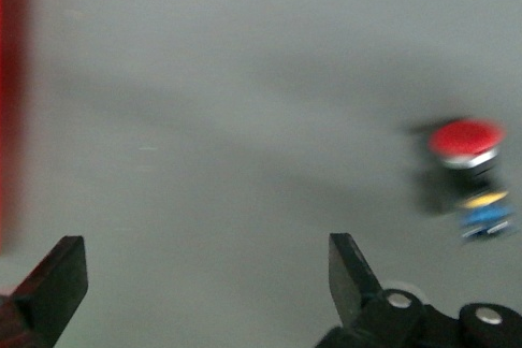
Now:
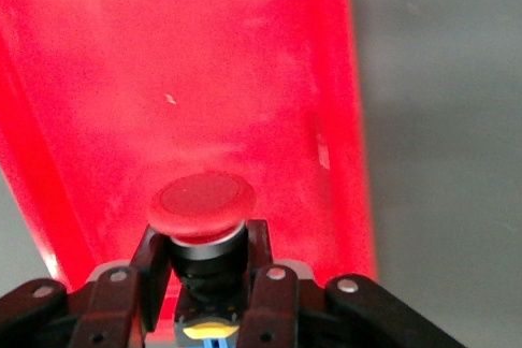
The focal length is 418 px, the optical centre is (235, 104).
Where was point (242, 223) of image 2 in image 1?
moved
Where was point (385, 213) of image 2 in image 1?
[31, 175]
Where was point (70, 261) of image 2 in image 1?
out of view
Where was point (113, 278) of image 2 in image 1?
on the gripper
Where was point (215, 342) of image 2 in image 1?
out of view
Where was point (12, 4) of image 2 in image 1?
out of view
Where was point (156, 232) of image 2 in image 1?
on the gripper
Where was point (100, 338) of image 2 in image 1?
on the gripper
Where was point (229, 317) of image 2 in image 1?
moved
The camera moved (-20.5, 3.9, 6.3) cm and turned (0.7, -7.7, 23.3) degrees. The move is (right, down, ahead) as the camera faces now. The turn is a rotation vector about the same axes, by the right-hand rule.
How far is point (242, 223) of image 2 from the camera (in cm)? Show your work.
Match in image 1: it moved, so can't triangulate
Estimated depth ≈ 14.2 cm
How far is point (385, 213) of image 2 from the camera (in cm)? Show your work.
Match in image 1: (31, 175)
Lens distortion: small
With the camera's turn undone = (31, 175) rotated by (-0.7, 7.7, -23.3) degrees = (137, 237)
Parallax in x = 137 - 385 = -248 px
Pixels from centre = 137 - 235 = -98 px
Depth = (focal length * move right - pixels from centre * move ahead) / parallax = (418 * (-20.5) - (-98) * 6.3) / (-248) = (-8569 - (-617.4)) / (-248) = -7951.6 / (-248) = 32.1 cm
